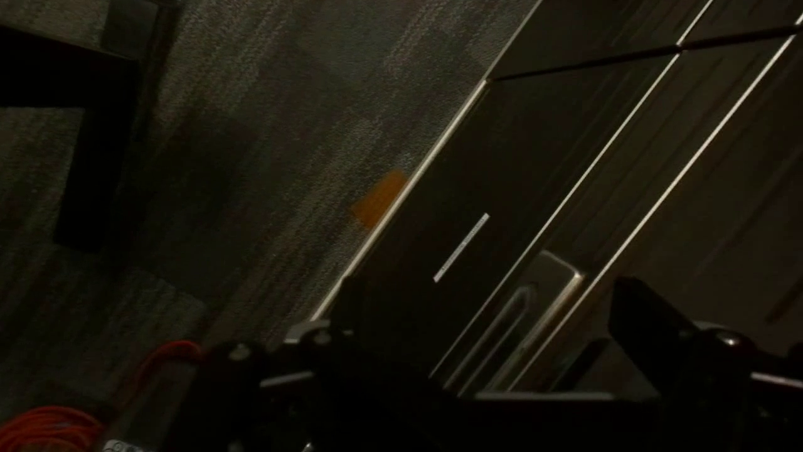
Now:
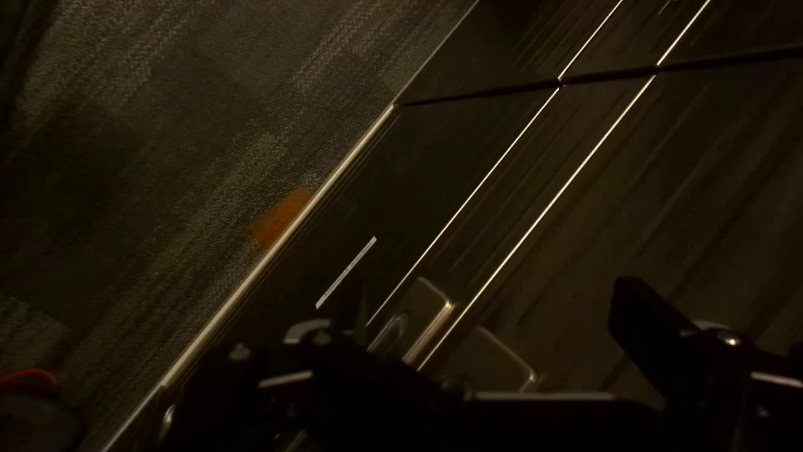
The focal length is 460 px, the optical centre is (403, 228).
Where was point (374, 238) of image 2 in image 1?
[486, 215]
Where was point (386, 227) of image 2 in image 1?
[499, 204]
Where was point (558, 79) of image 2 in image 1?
[677, 44]
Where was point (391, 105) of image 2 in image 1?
[484, 80]
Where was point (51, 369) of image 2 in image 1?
[197, 340]
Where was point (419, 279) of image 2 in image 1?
[542, 252]
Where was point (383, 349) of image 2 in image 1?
[512, 319]
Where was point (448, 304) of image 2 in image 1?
[577, 274]
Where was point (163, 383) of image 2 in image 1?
hidden
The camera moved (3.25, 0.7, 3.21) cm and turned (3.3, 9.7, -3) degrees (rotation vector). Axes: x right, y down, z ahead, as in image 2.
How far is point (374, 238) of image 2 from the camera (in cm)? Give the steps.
Match in image 1: (486, 215)
Lens distortion: small
Without the rotation = (486, 215) rotated by (-3.3, -9.7, 3) degrees = (407, 244)
Shift in x = 407 - 374 = 33 px
Pixels from centre = 407 - 403 = 4 px
Depth = (focal length × move right - pixels from centre × move ahead) / shift = (460 × 3.25 - 4 × 3.21) / 33 = (1495 - 12.84) / 33 = 1482.16 / 33 = 44.9 cm
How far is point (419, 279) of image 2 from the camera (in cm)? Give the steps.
Match in image 1: (542, 252)
Lens distortion: small
Without the rotation = (542, 252) rotated by (-3.3, -9.7, 3) degrees = (459, 282)
Shift in x = 459 - 419 = 40 px
Pixels from centre = 459 - 403 = 56 px
Depth = (focal length × move right - pixels from centre × move ahead) / shift = (460 × 3.25 - 56 × 3.21) / 40 = (1495 - 179.76) / 40 = 1315.24 / 40 = 32.9 cm
